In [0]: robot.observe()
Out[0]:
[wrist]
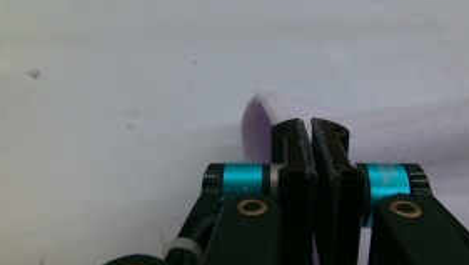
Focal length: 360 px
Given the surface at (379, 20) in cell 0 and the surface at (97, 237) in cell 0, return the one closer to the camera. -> surface at (97, 237) in cell 0
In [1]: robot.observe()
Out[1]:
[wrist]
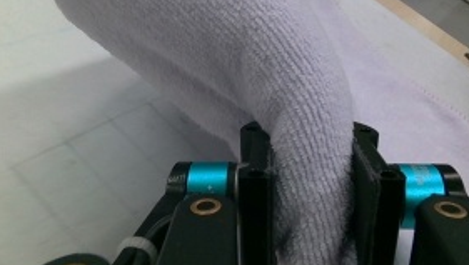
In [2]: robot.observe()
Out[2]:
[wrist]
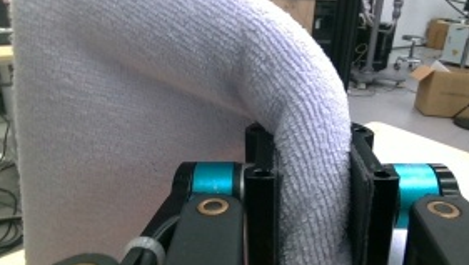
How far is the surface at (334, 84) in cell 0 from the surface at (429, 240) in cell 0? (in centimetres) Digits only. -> 18.6
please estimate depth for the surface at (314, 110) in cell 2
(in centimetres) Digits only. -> 8.6
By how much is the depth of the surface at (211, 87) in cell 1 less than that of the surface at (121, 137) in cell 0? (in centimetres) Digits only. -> 7.5
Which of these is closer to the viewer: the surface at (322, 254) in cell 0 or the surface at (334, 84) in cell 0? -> surface at (322, 254) in cell 0
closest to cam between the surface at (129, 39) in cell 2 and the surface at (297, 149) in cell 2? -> surface at (297, 149) in cell 2
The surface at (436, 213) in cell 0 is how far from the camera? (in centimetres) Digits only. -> 6.6
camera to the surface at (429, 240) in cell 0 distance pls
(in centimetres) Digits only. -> 5.9
